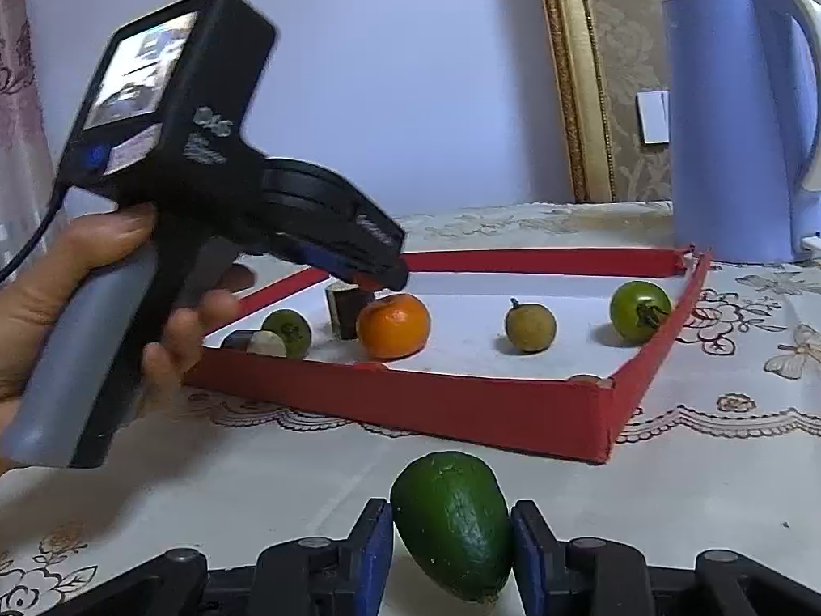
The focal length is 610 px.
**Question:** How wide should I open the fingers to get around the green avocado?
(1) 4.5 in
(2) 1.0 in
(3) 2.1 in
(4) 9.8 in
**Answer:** 2

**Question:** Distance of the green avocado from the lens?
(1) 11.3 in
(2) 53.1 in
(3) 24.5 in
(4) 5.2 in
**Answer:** 4

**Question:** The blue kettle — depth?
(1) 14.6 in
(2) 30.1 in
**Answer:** 1

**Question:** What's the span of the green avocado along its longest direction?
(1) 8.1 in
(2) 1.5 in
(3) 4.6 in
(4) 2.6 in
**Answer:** 2

